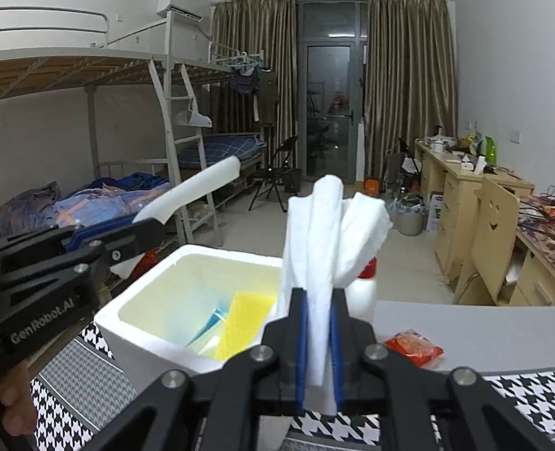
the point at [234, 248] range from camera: 230 cm
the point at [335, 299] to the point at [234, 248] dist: 223 cm
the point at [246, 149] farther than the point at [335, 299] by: 328 cm
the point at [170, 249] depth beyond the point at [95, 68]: 84 cm
